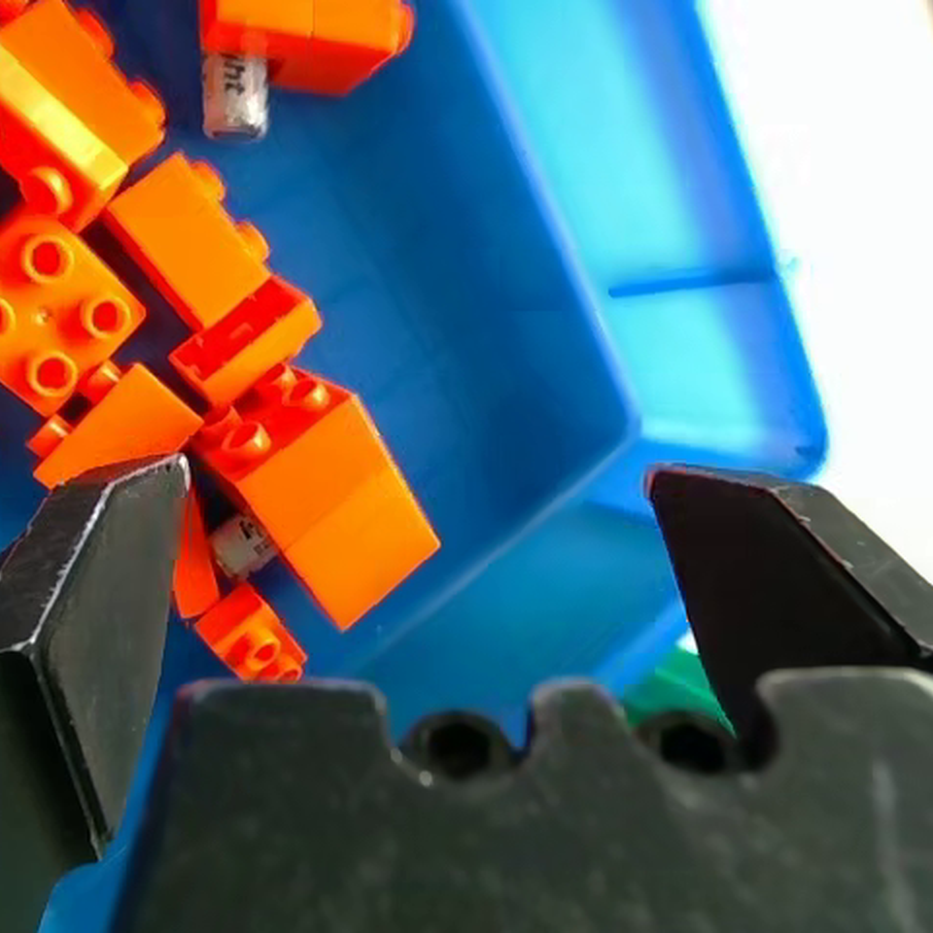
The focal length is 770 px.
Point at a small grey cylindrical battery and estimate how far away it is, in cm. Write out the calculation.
Pixel: (234, 78)
Endpoints: (205, 96), (267, 96)
Size in the image = 267 − 205 = 62 px
Real size ≈ 1.3 cm
Distance from the camera = focal length × real size / size in the image = 770 × 1.3 / 62 = 16.1 cm
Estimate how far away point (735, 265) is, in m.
0.17
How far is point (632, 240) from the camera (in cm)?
18.9
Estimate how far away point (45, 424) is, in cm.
14.7
